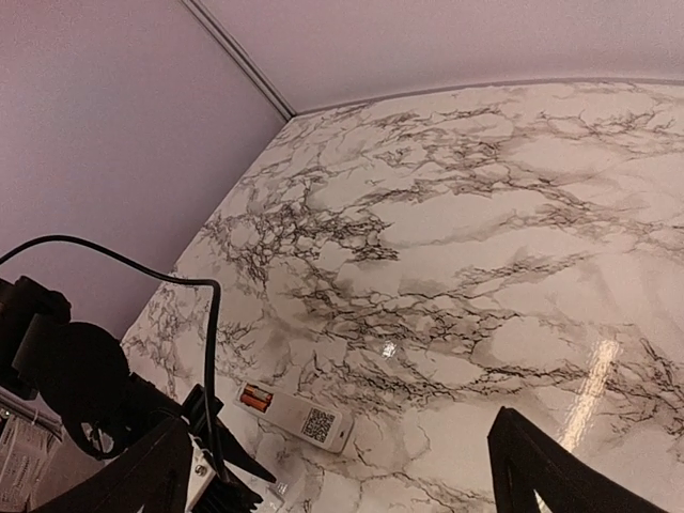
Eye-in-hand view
Q1. How far from the camera would you say pixel <480, 243> is?
A1. 34.0 cm

Q2. How far off is pixel <309, 402> from whoever took this picture?
A2. 31.7 cm

Q3. how far is it pixel <480, 243> to pixel <372, 471>
A3. 23.1 cm

